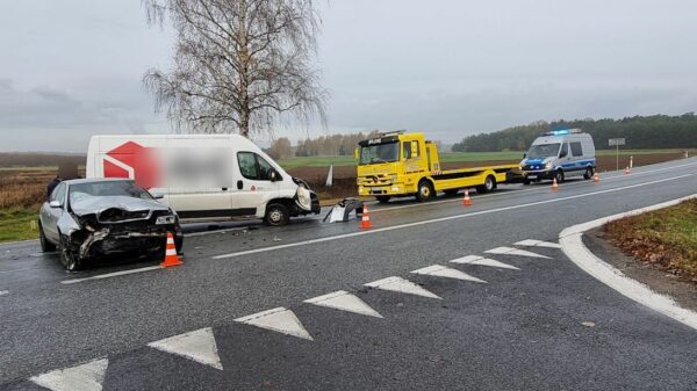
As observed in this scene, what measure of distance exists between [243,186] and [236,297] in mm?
7687

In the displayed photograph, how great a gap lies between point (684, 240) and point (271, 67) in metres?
17.8

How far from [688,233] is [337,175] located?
25.9m

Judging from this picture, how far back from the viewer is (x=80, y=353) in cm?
446

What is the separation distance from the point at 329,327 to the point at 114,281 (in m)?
3.95

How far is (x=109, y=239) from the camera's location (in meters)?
8.06

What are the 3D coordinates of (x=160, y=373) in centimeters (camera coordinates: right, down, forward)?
(-144, 137, 398)

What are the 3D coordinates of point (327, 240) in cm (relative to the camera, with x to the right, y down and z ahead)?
(-44, 93, 1064)

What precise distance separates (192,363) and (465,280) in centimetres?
387

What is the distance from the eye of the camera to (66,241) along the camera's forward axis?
814cm

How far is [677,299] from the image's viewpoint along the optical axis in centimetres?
583

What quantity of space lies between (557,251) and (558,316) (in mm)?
3767

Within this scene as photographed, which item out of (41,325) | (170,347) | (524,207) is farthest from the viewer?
(524,207)

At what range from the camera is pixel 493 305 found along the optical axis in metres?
5.63

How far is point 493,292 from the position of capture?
6164 millimetres

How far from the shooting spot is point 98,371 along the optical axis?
405 centimetres

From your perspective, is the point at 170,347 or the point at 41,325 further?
the point at 41,325

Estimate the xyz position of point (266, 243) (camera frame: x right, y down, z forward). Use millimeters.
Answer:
(-1691, 983, 10680)

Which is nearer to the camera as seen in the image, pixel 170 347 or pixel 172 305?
pixel 170 347

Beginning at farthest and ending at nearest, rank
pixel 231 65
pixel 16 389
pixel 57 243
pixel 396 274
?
pixel 231 65 > pixel 57 243 > pixel 396 274 > pixel 16 389

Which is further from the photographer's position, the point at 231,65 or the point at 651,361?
the point at 231,65

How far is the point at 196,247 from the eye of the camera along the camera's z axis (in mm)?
10406

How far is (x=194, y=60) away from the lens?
2294 cm
